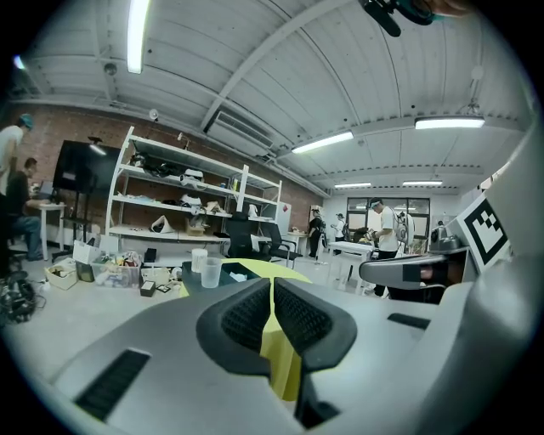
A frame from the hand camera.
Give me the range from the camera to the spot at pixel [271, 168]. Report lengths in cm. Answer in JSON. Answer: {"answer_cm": 380.2}
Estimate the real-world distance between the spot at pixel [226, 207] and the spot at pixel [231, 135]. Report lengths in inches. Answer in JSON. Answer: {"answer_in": 63.8}
